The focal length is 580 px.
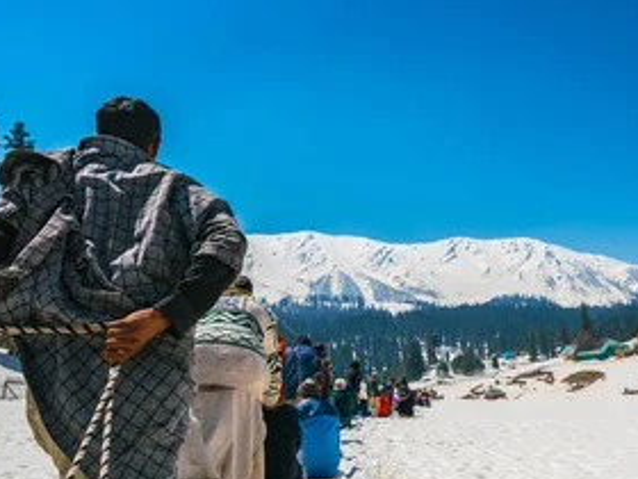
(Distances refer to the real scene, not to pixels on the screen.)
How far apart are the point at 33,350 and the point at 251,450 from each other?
5.98 ft

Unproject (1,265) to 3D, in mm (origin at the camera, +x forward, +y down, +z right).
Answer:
(2391, 114, -1121)

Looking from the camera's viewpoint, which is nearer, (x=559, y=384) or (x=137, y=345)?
(x=137, y=345)

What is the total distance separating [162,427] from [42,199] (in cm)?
98

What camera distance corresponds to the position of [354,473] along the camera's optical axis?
840 centimetres

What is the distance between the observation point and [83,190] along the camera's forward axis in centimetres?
245

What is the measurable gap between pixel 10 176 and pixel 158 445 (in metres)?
1.17

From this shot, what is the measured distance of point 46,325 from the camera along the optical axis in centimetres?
221

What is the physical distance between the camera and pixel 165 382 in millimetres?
2185

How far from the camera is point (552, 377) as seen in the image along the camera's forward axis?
66760 mm

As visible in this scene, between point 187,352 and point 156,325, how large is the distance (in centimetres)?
29

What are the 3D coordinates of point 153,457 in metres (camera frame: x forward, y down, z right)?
(2.11, 0.77, -0.55)

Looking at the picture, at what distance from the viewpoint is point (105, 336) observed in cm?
205

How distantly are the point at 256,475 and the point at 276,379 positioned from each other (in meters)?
0.68

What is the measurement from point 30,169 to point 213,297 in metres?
0.90

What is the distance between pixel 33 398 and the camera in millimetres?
2372

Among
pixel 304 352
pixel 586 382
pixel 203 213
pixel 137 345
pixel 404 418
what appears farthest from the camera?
pixel 586 382

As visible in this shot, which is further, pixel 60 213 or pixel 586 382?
pixel 586 382

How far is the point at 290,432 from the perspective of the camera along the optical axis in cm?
490

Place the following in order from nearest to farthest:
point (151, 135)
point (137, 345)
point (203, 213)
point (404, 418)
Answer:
point (137, 345), point (203, 213), point (151, 135), point (404, 418)

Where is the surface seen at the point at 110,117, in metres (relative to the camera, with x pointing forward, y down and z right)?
(2.75, -0.50, -0.85)

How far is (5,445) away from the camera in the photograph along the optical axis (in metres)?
11.1

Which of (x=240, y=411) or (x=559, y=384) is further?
(x=559, y=384)
